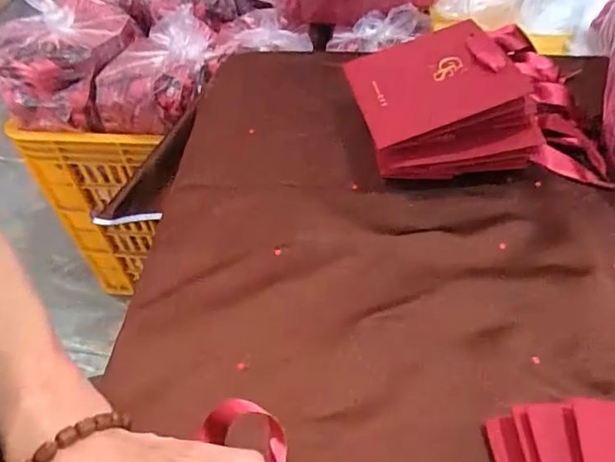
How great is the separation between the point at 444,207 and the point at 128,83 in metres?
0.459

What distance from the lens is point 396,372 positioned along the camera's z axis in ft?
1.198

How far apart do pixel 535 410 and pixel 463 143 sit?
0.231m

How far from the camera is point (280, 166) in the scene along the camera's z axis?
51.1 cm

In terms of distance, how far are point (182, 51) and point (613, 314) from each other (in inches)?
24.00

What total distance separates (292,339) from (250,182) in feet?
0.579

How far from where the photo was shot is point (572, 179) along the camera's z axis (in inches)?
18.69

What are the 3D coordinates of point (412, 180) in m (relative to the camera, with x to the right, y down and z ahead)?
(0.098, -0.047, 0.478)

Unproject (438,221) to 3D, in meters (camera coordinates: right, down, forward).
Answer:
(0.114, -0.008, 0.450)

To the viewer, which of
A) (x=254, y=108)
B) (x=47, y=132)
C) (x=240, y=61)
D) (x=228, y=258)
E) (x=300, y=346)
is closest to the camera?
(x=300, y=346)

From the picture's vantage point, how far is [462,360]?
367 mm

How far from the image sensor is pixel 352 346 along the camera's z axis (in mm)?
382

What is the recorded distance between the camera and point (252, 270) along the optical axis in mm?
432

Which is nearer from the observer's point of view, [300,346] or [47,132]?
[300,346]

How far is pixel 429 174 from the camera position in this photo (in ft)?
1.552

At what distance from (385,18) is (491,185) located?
0.334 m

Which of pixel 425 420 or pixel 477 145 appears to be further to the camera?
pixel 477 145

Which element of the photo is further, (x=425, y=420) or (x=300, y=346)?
(x=300, y=346)

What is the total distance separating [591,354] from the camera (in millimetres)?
367

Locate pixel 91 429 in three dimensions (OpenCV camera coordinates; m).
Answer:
(-0.104, 0.095, 0.257)

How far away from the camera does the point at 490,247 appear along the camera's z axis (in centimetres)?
43.0

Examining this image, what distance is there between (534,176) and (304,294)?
24.5 centimetres

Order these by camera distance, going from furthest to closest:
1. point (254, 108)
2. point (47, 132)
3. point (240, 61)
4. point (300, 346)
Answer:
point (47, 132), point (240, 61), point (254, 108), point (300, 346)
